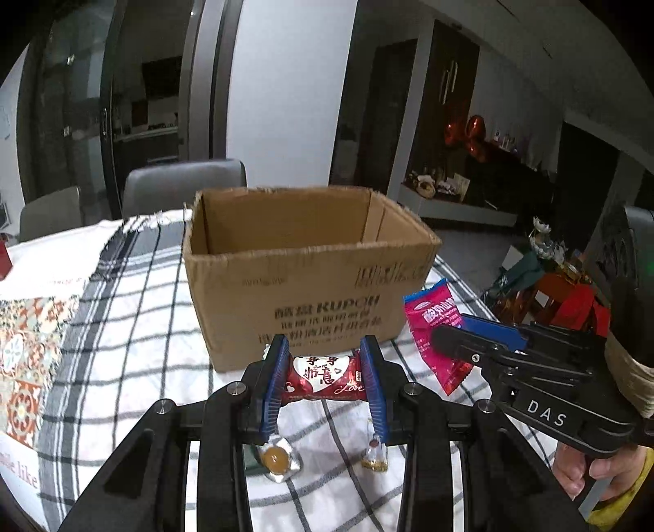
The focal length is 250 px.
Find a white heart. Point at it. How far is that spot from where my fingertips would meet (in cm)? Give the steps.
Where the fingertips would meet: at (323, 344), depth ≈ 13.1 cm
White heart: at (321, 372), depth ≈ 11.1 cm
Forward = object depth - fingertip depth = 11.1 - 13.1 = -2.0 cm
Right of the fingertips ≈ -0.1 cm
Down from the fingertips ≈ 0.9 cm
Distance = √(forward² + right² + down²) = √((-2.0)² + (-0.1)² + 0.9²) = 2.2 cm
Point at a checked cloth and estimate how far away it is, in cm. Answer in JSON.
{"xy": [133, 348], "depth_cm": 24.4}
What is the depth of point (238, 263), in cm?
16.9
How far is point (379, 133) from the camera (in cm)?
272.6
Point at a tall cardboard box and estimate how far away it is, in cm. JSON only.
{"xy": [319, 267], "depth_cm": 19.4}
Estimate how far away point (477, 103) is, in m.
1.907
